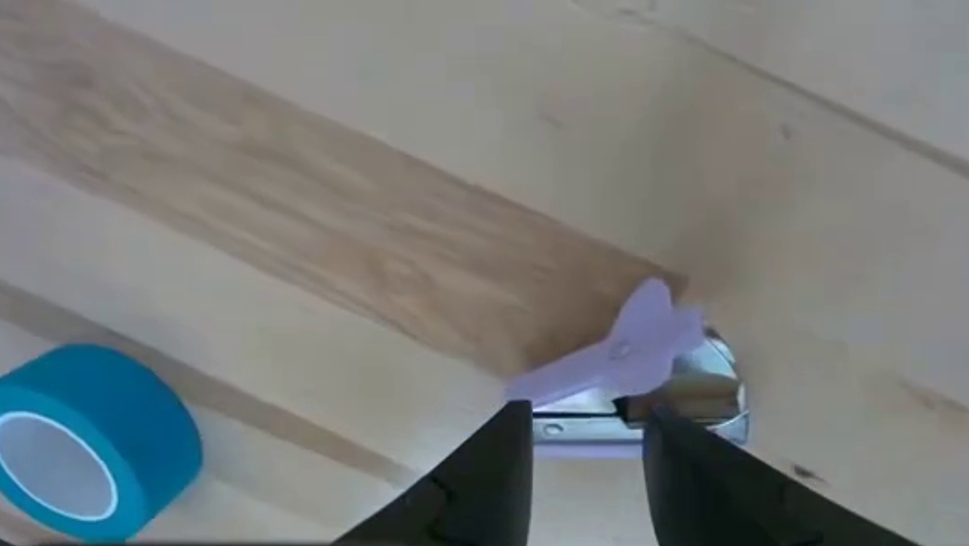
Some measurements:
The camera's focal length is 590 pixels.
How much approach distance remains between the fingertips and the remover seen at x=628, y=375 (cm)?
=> 1.8
